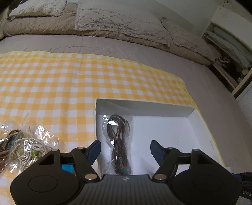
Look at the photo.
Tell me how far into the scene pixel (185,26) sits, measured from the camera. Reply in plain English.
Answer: Maybe 92.6 cm.
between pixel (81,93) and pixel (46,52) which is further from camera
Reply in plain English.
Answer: Pixel (46,52), by depth.
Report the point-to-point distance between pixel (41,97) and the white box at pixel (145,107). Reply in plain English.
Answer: About 25.7 cm apart.
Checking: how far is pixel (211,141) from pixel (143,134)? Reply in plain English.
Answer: Close to 21.3 cm.
